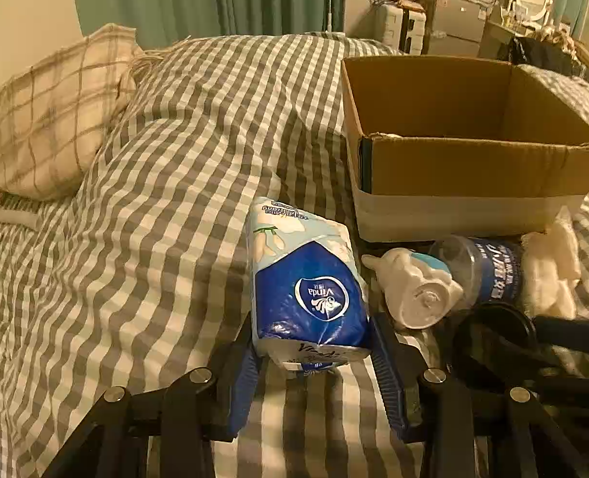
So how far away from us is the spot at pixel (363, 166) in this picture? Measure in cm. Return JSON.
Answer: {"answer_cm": 16.8}
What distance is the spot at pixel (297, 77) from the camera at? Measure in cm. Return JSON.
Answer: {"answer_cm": 34.0}
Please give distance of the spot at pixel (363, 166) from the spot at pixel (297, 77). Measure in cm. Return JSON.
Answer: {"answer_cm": 23.9}
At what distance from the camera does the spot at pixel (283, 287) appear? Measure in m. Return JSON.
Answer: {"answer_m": 0.105}
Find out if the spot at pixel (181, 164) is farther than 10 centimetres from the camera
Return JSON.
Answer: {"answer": true}
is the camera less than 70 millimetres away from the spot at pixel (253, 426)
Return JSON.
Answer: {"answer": false}
